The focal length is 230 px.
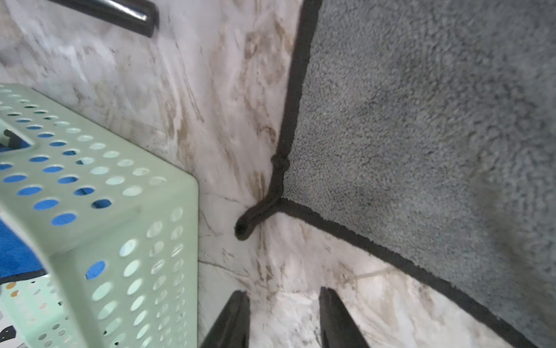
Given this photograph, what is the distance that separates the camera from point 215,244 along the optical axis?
17.3cm

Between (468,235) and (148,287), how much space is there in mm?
166

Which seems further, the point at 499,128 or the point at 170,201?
the point at 170,201

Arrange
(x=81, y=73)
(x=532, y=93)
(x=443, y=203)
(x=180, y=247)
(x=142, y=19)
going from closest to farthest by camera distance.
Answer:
(x=532, y=93) < (x=443, y=203) < (x=142, y=19) < (x=180, y=247) < (x=81, y=73)

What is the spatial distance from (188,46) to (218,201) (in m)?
0.087

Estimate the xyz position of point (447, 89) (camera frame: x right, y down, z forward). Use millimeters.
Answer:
(59, -27, 77)

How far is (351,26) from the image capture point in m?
0.084

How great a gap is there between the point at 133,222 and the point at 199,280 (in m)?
0.106

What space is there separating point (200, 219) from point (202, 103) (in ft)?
0.262

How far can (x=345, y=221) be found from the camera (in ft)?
0.374

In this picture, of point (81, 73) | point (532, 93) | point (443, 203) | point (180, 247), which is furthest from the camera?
point (81, 73)

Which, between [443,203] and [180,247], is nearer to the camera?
[443,203]

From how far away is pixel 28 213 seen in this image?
98mm

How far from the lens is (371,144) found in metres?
0.095

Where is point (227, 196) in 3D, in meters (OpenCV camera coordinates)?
(-0.032, 0.014, 0.150)

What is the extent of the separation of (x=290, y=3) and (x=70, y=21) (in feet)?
0.555

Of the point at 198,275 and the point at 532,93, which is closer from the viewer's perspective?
the point at 532,93

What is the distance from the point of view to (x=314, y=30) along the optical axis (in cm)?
9.1

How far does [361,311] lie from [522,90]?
4.65 inches

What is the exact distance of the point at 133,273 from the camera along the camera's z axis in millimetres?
126

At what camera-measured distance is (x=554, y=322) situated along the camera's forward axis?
8.6cm

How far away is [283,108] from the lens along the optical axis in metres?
0.109

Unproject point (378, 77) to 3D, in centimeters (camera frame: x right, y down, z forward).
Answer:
(3.9, -3.4, 8.5)
